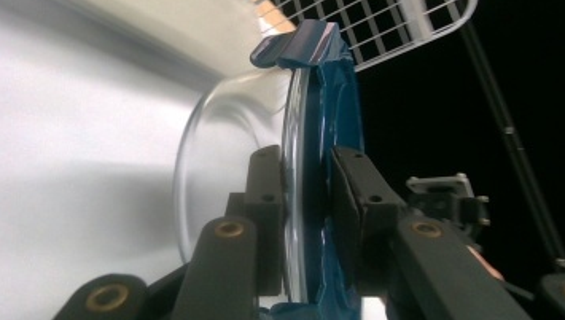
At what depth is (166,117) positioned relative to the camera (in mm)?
269

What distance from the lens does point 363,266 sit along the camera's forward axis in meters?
0.081

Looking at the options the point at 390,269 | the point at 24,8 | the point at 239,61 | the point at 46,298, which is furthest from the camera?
the point at 239,61

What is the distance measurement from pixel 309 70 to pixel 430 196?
24.6cm

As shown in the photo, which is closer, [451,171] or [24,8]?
[24,8]

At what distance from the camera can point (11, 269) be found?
0.492 feet

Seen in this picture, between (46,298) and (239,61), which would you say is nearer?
(46,298)

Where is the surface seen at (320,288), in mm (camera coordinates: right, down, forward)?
(10, 36, 96)

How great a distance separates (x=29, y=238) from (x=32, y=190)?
0.024 metres

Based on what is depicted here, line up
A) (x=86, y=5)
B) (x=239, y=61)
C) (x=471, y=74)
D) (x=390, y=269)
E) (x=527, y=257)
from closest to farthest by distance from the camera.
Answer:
(x=390, y=269) < (x=86, y=5) < (x=239, y=61) < (x=527, y=257) < (x=471, y=74)

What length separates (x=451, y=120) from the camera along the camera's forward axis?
3.885ft

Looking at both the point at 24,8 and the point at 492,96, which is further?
the point at 492,96

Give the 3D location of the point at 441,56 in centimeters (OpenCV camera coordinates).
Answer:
(55.9, -36.5, 122.2)

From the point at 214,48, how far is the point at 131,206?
0.187 metres

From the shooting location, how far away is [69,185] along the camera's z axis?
0.604 feet

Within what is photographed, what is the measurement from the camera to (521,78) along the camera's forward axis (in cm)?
111.4

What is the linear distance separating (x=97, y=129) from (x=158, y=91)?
2.77 inches

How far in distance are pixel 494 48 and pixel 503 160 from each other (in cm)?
37.4

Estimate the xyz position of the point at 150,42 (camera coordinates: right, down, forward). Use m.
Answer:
(-0.103, -0.092, 0.265)

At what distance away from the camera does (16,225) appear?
0.513 ft

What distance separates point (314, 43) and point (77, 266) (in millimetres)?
161

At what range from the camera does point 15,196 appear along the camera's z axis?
15.9 centimetres

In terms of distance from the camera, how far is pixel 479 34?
1.178m
